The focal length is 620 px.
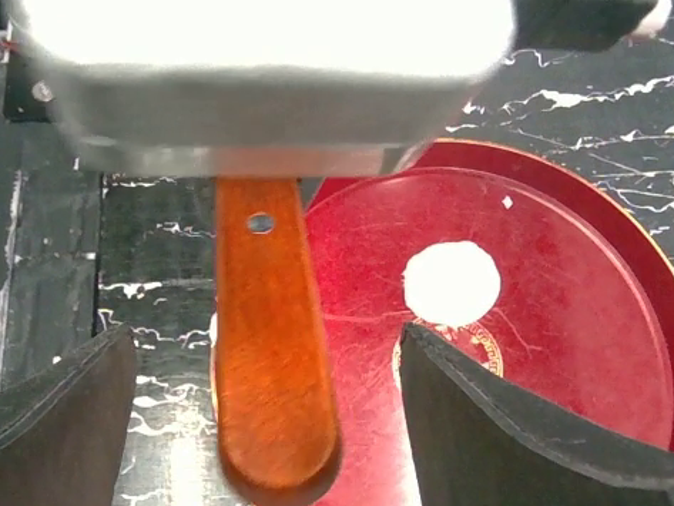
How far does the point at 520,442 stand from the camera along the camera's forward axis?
0.266 feet

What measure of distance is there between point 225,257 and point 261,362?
3.3cm

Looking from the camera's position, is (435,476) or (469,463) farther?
(435,476)

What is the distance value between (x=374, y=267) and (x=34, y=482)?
1.157 ft

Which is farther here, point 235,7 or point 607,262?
point 607,262

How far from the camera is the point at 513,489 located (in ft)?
0.27

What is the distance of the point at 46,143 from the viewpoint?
0.46 metres

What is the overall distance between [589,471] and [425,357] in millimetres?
59

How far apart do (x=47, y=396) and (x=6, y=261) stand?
1.274 feet

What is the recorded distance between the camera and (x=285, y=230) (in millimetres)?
162

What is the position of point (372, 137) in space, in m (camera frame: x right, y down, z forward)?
(0.004, -0.012, 0.066)

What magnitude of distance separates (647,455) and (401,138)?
1.92 inches

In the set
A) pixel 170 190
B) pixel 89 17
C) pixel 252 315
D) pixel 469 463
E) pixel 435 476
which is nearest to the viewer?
pixel 89 17

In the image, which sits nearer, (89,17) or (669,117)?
(89,17)

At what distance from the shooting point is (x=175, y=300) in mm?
422

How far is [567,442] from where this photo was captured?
0.08m

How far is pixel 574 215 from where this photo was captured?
0.44m

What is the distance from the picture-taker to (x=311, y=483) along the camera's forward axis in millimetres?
116

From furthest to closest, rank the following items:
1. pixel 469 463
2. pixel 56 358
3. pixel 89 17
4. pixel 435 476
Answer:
pixel 56 358 → pixel 435 476 → pixel 469 463 → pixel 89 17

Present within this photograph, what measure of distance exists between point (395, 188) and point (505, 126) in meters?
0.10

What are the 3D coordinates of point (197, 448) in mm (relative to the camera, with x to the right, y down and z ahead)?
(-91, 127, 393)

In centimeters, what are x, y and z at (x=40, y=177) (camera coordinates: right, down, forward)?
(-22.5, -5.8, 44.8)

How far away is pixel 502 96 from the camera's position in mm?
474
